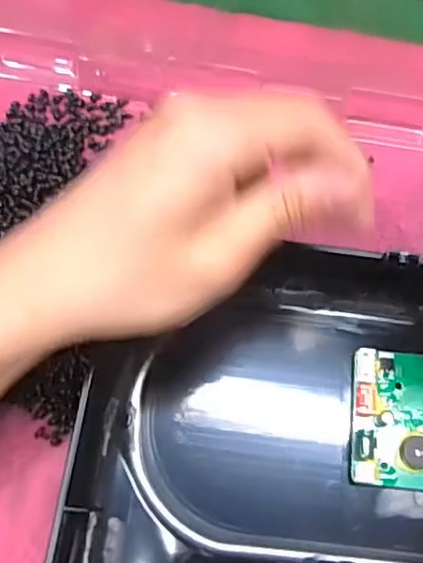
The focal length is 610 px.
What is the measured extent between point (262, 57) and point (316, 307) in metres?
0.158

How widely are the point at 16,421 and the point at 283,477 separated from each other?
0.122m

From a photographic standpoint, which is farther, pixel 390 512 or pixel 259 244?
pixel 390 512

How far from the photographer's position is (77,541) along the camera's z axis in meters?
0.253

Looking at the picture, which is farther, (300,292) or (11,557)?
(300,292)

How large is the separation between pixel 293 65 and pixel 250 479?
0.233 meters

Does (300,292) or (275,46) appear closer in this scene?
(300,292)

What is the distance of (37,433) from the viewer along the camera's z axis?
28.0cm

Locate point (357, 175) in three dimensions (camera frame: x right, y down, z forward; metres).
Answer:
(0.049, -0.036, 0.198)

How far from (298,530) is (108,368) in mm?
109

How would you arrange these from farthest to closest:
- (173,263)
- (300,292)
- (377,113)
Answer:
1. (377,113)
2. (300,292)
3. (173,263)

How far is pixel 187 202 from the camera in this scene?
0.605ft

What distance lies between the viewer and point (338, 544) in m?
0.266

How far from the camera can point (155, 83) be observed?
345mm

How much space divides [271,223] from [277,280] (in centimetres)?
10.4

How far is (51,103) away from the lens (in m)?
0.336

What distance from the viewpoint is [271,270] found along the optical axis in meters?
0.301

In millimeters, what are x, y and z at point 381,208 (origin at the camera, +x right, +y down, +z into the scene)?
(91, -40, 317)

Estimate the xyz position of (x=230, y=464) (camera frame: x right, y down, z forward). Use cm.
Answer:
(0.9, 8.1, 27.8)

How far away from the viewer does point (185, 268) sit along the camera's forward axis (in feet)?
0.636

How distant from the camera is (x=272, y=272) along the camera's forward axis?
30.0cm

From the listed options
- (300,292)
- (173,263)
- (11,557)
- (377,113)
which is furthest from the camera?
(377,113)

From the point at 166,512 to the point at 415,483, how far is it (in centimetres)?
10.9
